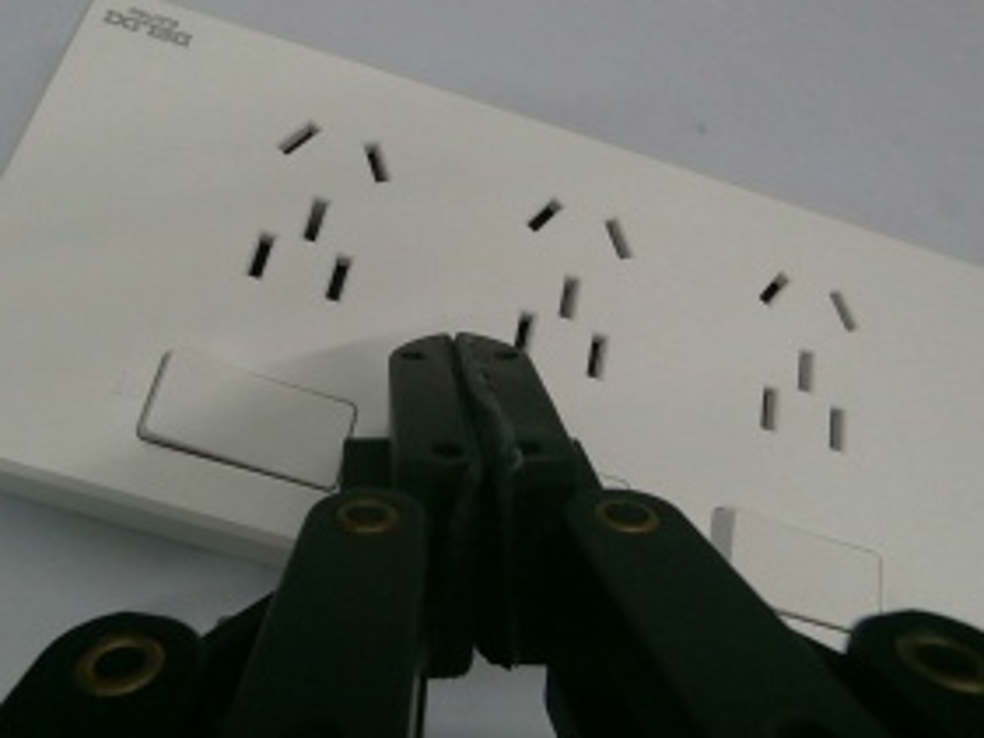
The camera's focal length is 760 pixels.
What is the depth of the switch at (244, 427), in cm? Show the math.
Real size: about 1.4 cm
Opposite edges: (233, 465), (261, 374)
Size in the image = sqrt((261 - 233)^2 + (465 - 374)^2) = 95 px
Depth = focal length * real size / size in the image = 760 * 1.4 / 95 = 11.2 cm
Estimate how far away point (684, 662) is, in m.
0.055
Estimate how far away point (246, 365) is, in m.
0.114
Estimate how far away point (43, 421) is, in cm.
10.7
